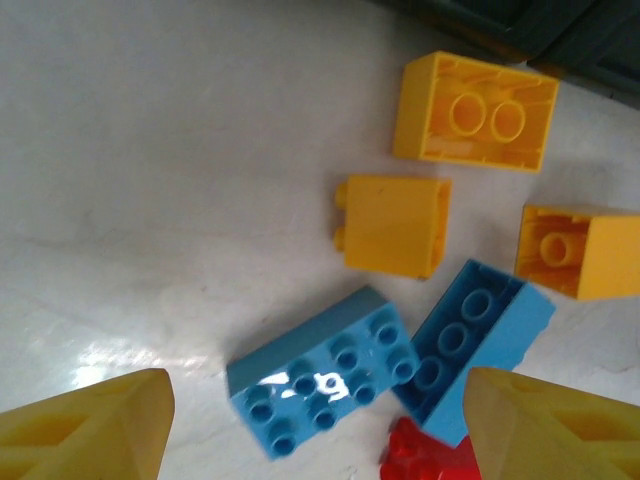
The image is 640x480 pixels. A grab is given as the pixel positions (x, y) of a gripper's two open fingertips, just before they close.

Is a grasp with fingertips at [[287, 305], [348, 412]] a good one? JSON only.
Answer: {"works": true}

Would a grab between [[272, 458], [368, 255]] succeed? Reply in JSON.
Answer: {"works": false, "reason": "blocked"}

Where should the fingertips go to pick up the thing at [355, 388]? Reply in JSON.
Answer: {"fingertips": [[203, 410], [414, 295]]}

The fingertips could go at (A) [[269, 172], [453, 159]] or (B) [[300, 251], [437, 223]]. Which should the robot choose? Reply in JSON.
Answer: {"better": "B", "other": "blocked"}

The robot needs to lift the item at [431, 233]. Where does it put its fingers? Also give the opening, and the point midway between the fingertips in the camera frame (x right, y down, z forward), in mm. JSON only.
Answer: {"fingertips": [[287, 228], [446, 210]], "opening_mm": 61, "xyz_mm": [20, -8, 138]}

